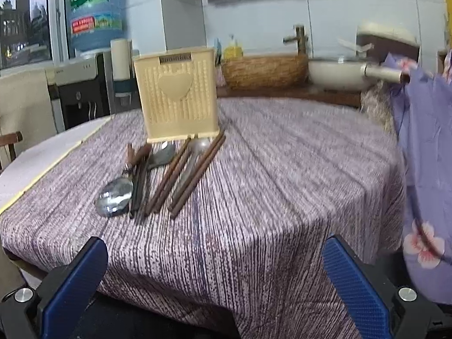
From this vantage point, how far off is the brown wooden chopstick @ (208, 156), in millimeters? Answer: Around 373 mm
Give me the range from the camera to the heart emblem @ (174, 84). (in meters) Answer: Around 0.437 m
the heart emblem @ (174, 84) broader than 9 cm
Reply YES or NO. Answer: NO
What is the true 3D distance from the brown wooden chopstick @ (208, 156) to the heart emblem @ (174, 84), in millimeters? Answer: Around 149 mm
